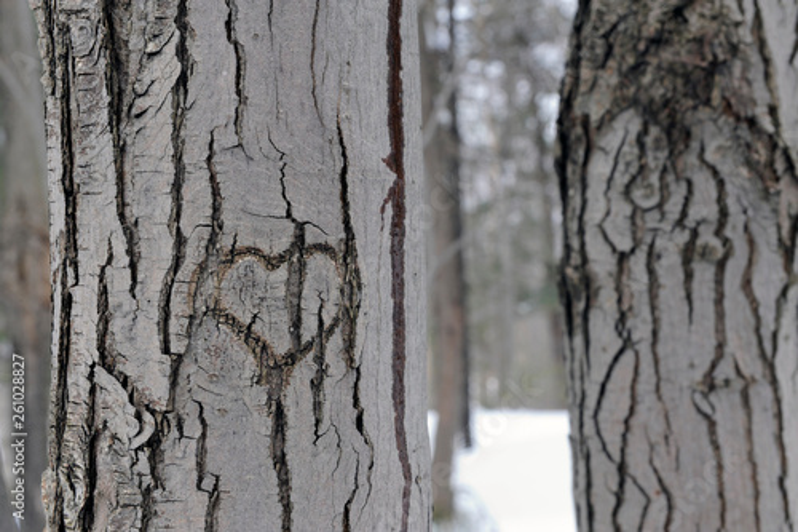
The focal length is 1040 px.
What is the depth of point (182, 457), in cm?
92.6
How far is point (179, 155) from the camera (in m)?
0.93
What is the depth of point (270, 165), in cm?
93.1
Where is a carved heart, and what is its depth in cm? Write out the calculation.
Location: (280, 301)
Endpoints: (214, 313), (340, 289)
Size in the image = sqrt((340 - 214)^2 + (313 - 289)^2) = 128 px
Physical size: about 11.5 cm
Depth = focal length * physical size / size in the image = 1040 * 11.5 / 128 = 93.4 cm
